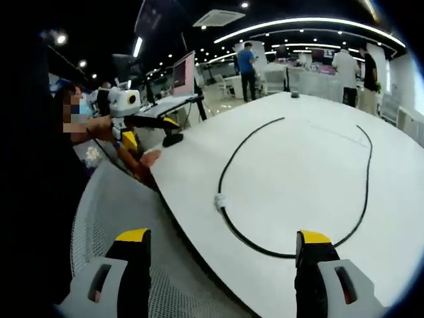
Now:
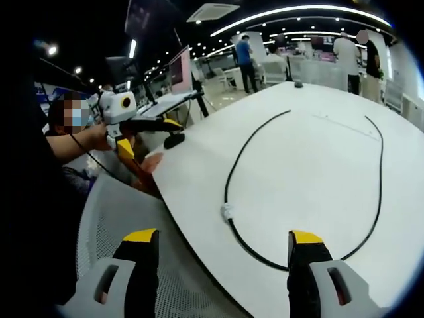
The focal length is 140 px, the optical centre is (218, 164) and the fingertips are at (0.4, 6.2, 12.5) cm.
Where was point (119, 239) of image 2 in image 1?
[114, 235]
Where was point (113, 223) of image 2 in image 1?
[110, 214]
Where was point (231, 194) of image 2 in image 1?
[225, 187]
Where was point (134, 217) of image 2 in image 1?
[133, 207]
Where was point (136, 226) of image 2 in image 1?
[132, 218]
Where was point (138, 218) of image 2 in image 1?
[136, 210]
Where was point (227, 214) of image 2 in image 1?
[220, 203]
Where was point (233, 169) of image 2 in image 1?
[227, 167]
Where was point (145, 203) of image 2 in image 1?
[143, 195]
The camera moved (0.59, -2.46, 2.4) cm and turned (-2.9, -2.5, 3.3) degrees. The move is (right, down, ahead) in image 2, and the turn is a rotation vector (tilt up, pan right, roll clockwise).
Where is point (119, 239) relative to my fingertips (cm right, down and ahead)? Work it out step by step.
In image 1: (114, 235)
Lens distortion: too large to triangulate
Depth ≈ 17.1 cm
Right of the camera ≈ -17.1 cm
Down from the camera ≈ 13.0 cm
Offset = (right, down, depth) - fingertips = (-17.1, 13.0, 17.1) - (0.4, 6.2, 12.5) = (-17.5, 6.8, 4.6) cm
If I closed now, would that point be between the fingertips? no
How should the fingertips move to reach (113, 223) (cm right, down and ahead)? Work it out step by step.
In image 1: (110, 214)
Lens distortion: too large to triangulate
Depth ≈ 18.7 cm
Right of the camera ≈ -19.3 cm
Down from the camera ≈ 10.9 cm
Offset = (right, down, depth) - fingertips = (-19.3, 10.9, 18.7) - (0.4, 6.2, 12.5) = (-19.7, 4.7, 6.2) cm
If I closed now, would that point be between the fingertips? no
